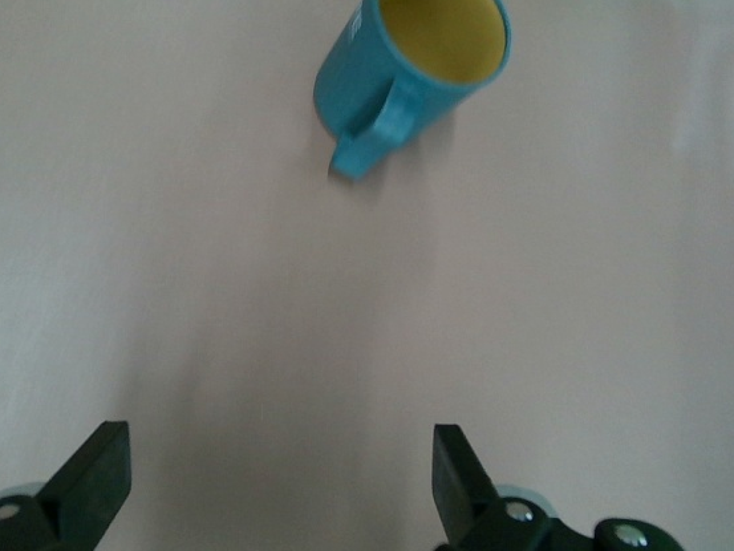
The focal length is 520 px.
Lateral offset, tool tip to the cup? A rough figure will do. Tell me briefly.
From here, 7 cm to the right.
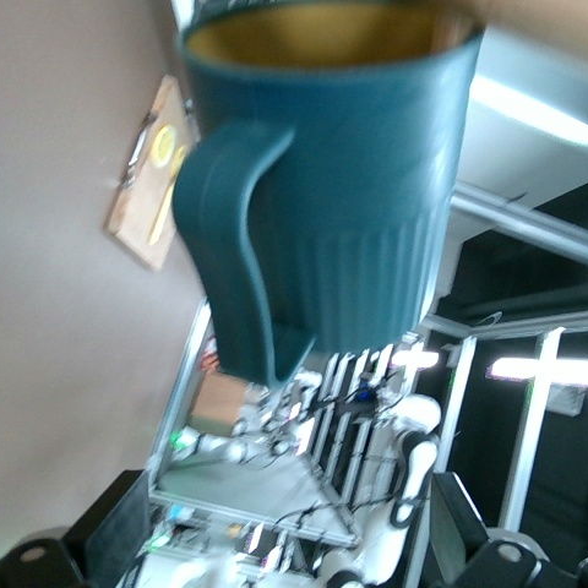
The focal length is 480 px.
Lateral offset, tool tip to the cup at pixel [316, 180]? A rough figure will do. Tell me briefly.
From here, 1 cm to the right.
